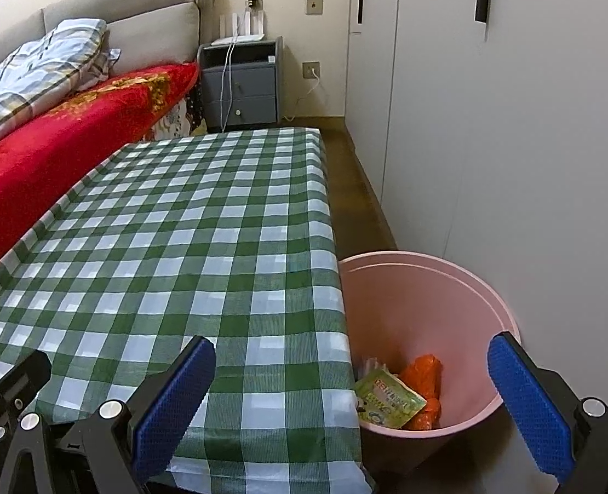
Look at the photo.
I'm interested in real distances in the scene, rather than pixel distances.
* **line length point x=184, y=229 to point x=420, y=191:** 43.9 cm.
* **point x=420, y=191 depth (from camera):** 62.2 cm.
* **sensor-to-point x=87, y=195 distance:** 53.7 cm.
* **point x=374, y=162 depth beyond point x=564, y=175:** 79.4 cm.
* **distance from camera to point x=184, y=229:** 42.5 cm.
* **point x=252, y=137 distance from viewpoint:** 70.5 cm.
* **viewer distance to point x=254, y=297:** 32.5 cm.
